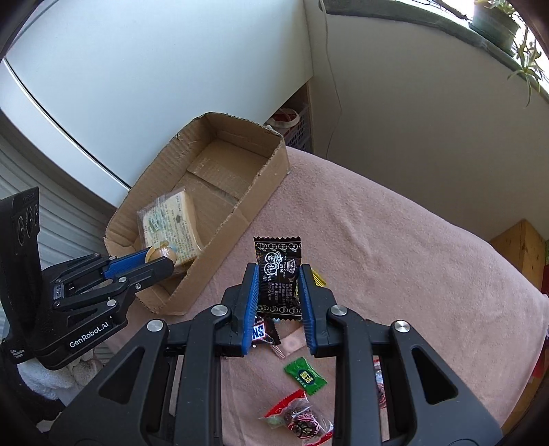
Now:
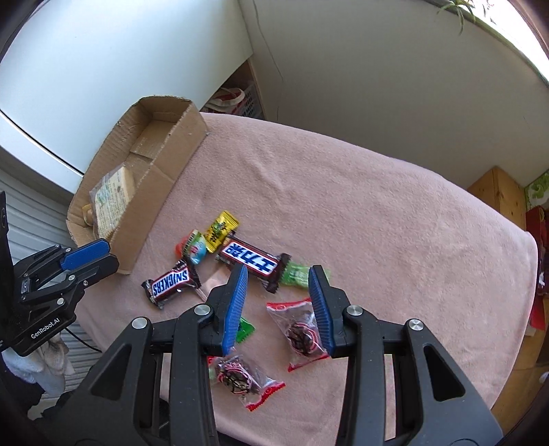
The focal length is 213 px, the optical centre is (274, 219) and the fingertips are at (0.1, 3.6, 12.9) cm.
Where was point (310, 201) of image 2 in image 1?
[393, 269]
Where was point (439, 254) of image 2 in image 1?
[481, 320]
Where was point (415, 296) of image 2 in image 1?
[458, 355]
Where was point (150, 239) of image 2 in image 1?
[214, 282]
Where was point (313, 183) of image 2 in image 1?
[398, 251]
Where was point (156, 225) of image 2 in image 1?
[224, 268]
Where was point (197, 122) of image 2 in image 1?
[283, 160]
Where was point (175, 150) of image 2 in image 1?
[259, 191]
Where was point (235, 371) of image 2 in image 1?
[306, 420]
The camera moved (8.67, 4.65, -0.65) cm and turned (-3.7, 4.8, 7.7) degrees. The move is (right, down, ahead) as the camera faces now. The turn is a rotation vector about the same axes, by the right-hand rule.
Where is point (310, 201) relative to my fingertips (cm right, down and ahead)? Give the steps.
Same point in image 1: (393, 269)
Lens distortion: too large to triangulate
Estimated depth ~ 23.6 cm
Right of the camera = (x - centre x) * depth / focal length = (310 - 274) * 23.6 / 213 = 4.0 cm
Down from the camera = (y - centre y) * depth / focal length = (201 - 219) * 23.6 / 213 = -2.0 cm
Offset = (right, down, depth) - fingertips = (4.0, -2.0, 23.6) - (0.1, 3.6, 12.9) = (3.9, -5.6, 10.7) cm
Between the fingers? no
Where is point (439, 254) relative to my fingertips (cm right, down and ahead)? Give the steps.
Same point in image 1: (481, 320)
Lens distortion: too large to triangulate
Estimated depth ~ 18.7 cm
Right of the camera ~ 18.9 cm
Down from the camera ~ 3.9 cm
Offset = (right, down, depth) - fingertips = (18.9, 3.9, 18.7) - (0.1, 3.6, 12.9) = (18.8, 0.3, 5.8) cm
Between the fingers? no
